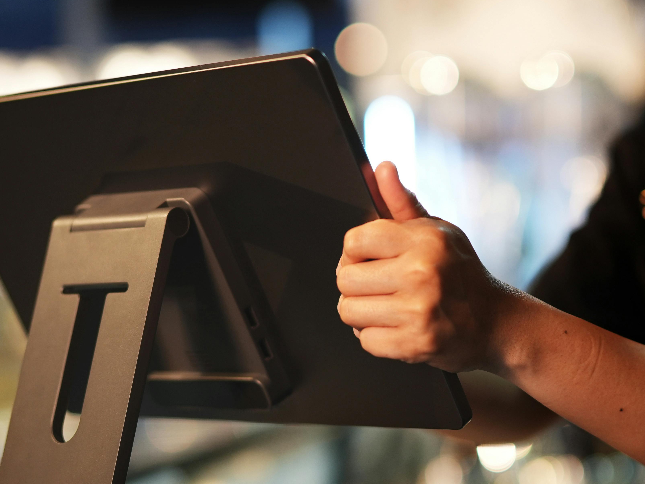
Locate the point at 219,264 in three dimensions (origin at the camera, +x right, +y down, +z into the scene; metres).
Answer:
(-0.07, 0.02, 0.97)

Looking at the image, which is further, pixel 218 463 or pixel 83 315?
pixel 218 463

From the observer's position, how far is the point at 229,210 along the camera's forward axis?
0.96m

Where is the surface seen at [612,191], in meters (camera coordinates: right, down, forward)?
(0.34, -0.06, 1.53)

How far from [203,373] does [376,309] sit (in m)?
0.23

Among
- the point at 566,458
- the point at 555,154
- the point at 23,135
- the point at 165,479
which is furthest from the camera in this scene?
the point at 555,154

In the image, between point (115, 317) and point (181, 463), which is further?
point (181, 463)

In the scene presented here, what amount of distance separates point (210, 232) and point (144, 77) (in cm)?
12

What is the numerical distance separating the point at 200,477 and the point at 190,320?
2.48 meters

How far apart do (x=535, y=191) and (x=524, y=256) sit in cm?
34

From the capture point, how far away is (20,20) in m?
6.24

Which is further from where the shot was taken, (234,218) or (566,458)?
(566,458)

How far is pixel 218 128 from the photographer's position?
931 millimetres

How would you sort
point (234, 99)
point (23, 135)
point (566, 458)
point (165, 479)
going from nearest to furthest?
point (234, 99) < point (23, 135) < point (165, 479) < point (566, 458)

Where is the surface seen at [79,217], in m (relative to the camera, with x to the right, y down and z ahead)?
(-0.18, -0.02, 1.02)

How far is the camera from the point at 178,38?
6186 mm

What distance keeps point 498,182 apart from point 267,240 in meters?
4.82

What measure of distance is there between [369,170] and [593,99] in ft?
16.6

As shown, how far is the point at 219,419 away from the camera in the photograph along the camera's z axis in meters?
1.09

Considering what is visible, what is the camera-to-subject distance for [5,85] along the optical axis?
623cm

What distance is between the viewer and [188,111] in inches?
37.0

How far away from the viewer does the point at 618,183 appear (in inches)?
60.4

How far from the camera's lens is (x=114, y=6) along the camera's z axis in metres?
6.24
